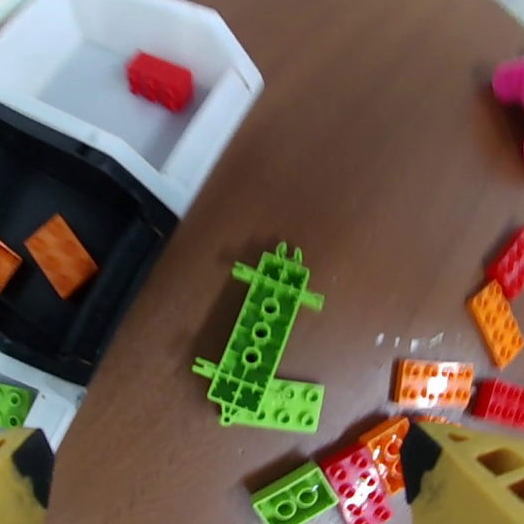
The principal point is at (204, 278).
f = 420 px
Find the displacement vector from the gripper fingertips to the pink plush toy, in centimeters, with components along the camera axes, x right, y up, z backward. 28.7, 22.0, -19.7
